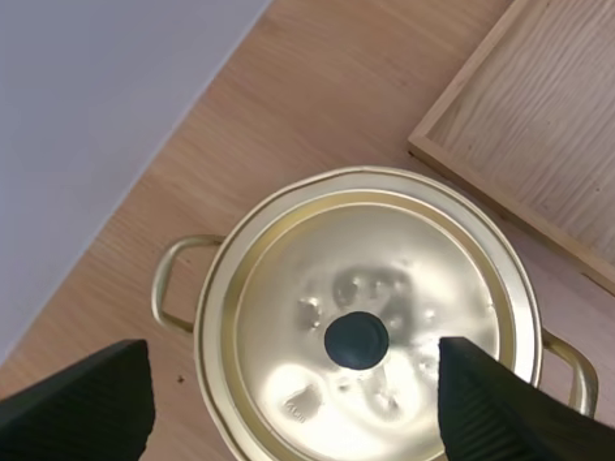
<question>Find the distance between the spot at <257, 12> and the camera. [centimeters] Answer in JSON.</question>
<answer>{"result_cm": 36.3}</answer>
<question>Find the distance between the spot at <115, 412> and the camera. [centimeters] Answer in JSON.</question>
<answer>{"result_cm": 10.2}</answer>
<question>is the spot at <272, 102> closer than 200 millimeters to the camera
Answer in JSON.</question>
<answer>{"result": false}</answer>
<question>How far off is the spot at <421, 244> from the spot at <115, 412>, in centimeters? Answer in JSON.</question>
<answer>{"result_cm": 17.5}</answer>
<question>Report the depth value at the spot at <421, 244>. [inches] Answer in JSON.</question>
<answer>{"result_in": 9.7}</answer>
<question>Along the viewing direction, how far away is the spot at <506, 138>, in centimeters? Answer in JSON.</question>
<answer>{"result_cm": 30.2}</answer>
